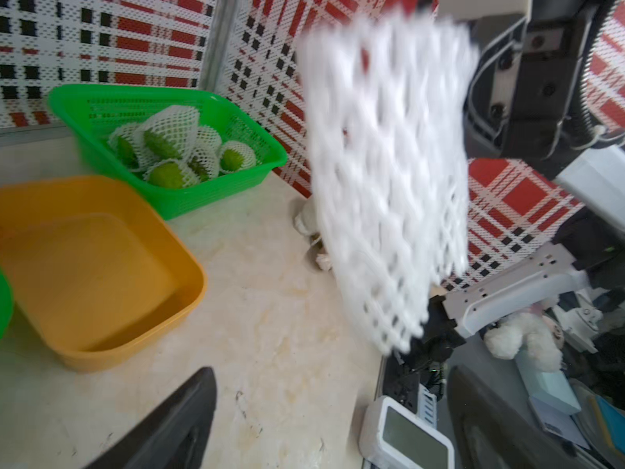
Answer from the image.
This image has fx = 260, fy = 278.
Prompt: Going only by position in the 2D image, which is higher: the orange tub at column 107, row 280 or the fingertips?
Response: the orange tub at column 107, row 280

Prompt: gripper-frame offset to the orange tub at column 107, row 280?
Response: left by 11.8 in, down by 4.9 in, forward by 8.8 in

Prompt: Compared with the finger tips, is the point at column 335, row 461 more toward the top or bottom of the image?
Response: bottom

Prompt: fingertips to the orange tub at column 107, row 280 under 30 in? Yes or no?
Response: yes

